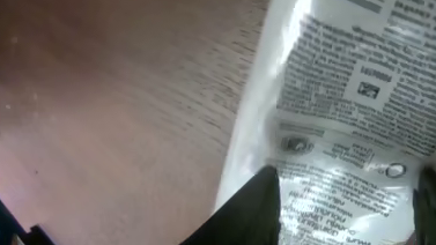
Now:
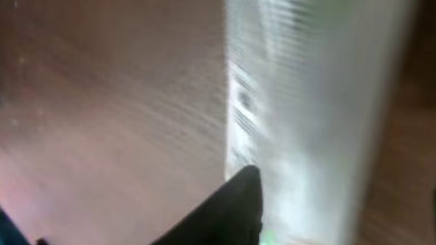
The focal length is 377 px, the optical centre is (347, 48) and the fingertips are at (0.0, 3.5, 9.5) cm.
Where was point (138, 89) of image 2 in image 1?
[140, 75]
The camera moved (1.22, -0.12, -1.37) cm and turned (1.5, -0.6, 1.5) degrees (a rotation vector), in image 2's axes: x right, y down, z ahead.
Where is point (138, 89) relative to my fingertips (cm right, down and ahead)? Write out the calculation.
Same point in image 1: (140, 75)
Lens distortion: small
With the camera's turn undone = (140, 75) rotated by (-1.5, 0.6, -1.5) degrees = (146, 90)
Shift in x = 146 - 138 = 8 px, too small to triangulate
Depth by eye: about 22.6 cm
Right of the camera = (x - centre x) * depth / focal length = (138 - 347) * 22.6 / 377 = -12.5 cm
Down from the camera = (y - centre y) * depth / focal length = (89 - 48) * 22.6 / 377 = 2.5 cm
Offset = (right, down, depth) - fingertips = (-12.5, 2.5, 22.6) - (0.0, 3.5, 9.5) = (-12.5, -1.0, 13.1) cm
Between the fingers? no
